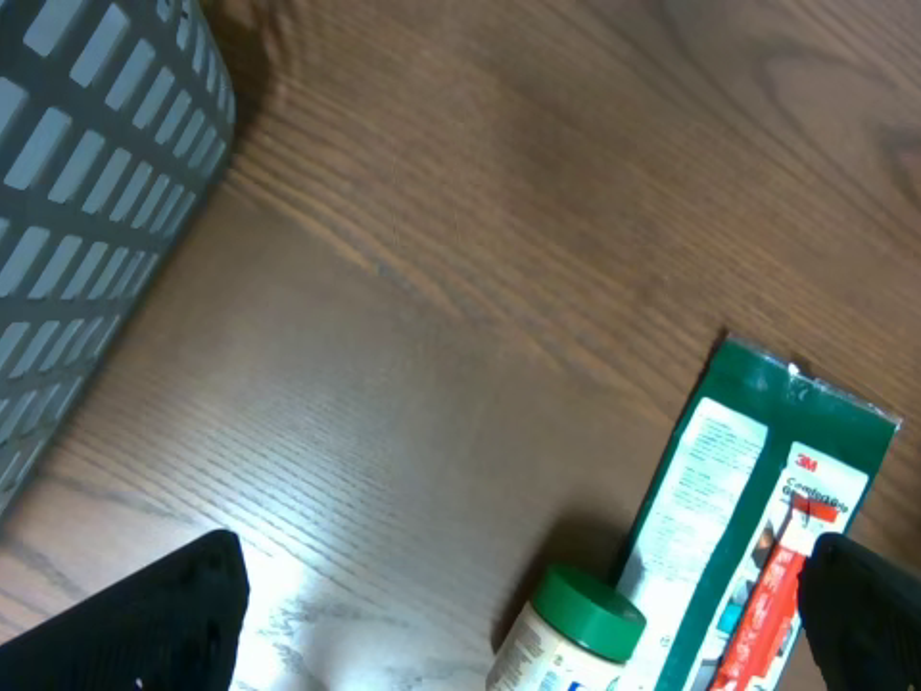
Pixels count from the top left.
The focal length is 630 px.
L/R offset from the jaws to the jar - right 3.0 cm
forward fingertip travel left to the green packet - 26.7 cm
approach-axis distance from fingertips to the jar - 16.3 cm
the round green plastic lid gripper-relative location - right 3.5 cm, down 20.6 cm and forward 17.3 cm
